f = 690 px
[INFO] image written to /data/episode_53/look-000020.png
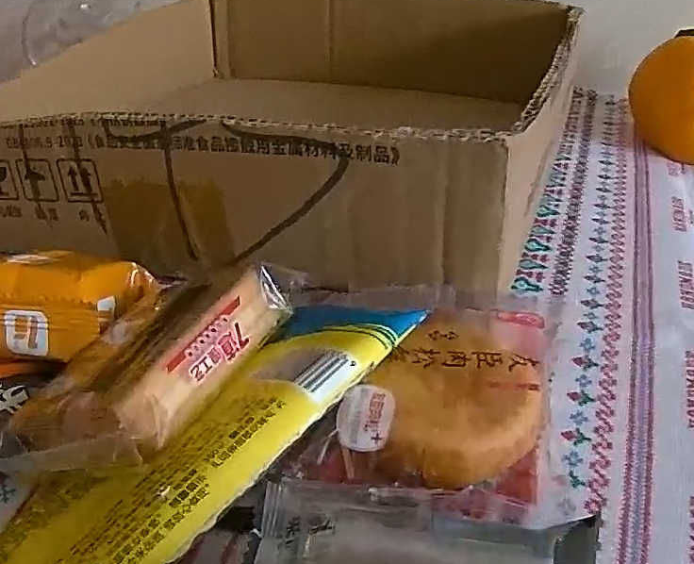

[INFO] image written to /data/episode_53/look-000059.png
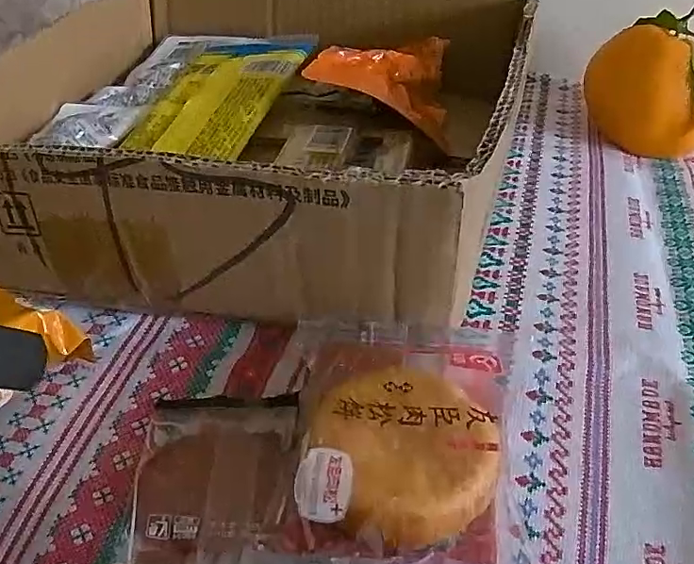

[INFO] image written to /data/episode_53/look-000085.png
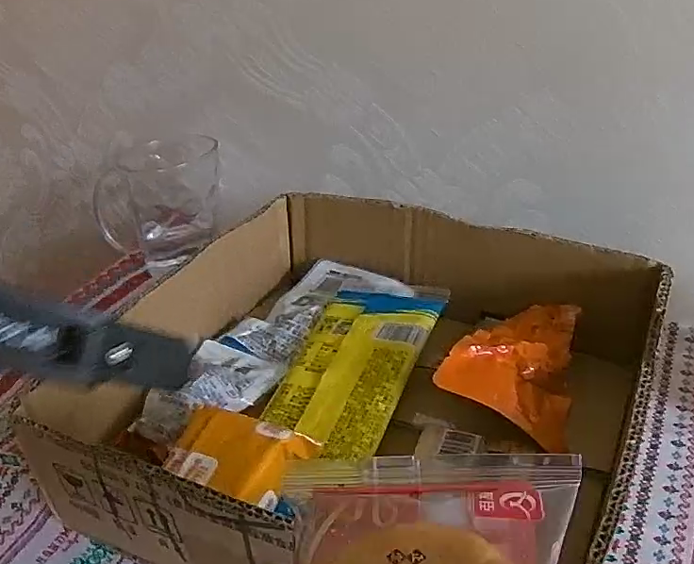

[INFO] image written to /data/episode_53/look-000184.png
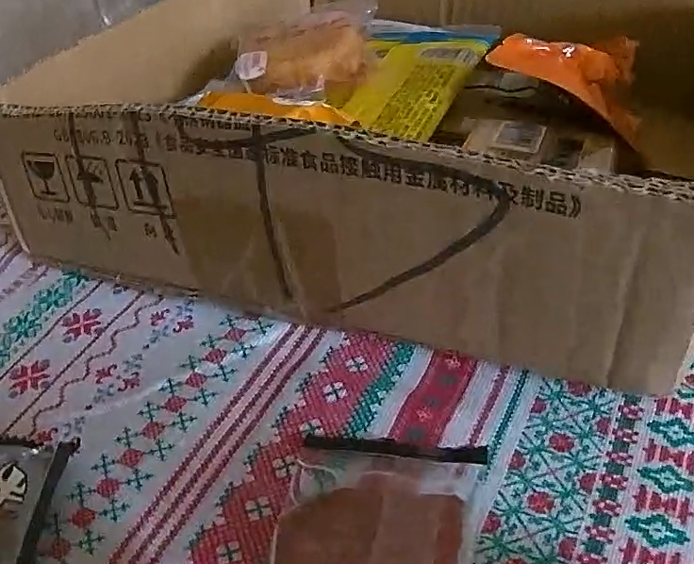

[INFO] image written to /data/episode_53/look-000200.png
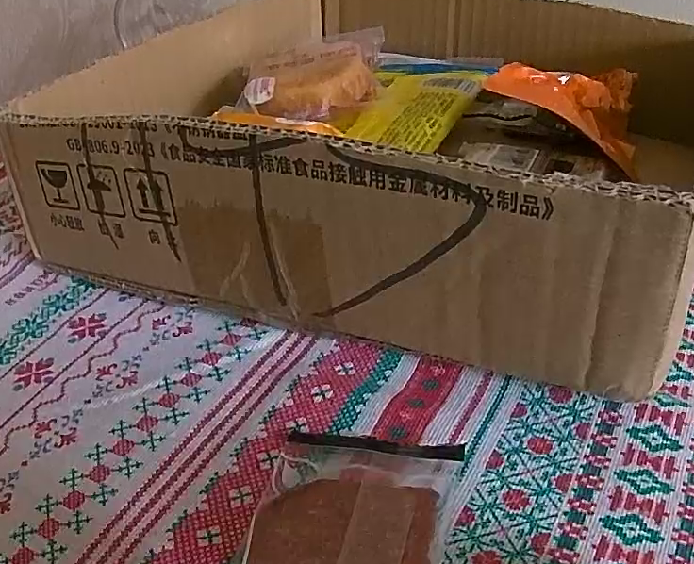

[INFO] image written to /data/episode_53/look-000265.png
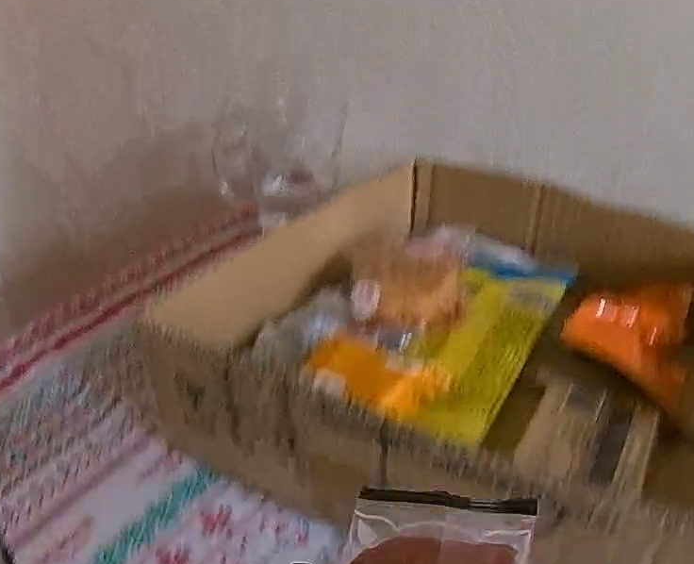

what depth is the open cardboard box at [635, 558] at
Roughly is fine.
About 19 cm from the camera.
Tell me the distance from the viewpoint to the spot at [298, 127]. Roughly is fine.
About 53 cm.
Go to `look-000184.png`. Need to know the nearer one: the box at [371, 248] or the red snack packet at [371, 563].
That's the red snack packet.
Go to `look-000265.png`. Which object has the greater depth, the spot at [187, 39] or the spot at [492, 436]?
Farther: the spot at [187, 39]
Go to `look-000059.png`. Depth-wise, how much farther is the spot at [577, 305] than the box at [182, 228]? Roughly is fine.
That's about 4 cm.
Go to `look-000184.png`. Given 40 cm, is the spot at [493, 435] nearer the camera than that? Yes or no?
yes
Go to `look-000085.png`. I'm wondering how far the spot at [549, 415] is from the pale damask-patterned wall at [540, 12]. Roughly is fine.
25 cm
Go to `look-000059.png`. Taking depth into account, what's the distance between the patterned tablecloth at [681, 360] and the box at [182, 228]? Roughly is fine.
About 19 cm, straight-line.
